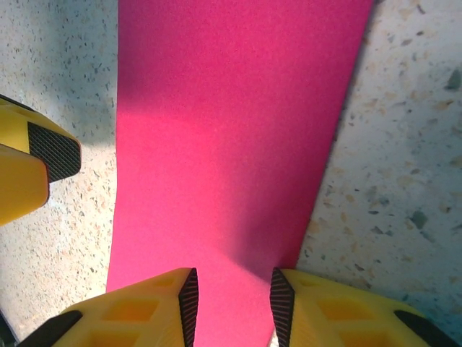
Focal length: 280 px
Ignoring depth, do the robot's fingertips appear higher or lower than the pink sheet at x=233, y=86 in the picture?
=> lower
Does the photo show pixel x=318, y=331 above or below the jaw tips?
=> below
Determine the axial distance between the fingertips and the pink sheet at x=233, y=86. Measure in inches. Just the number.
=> 1.1
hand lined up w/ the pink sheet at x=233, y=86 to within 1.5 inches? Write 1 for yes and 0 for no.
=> 0
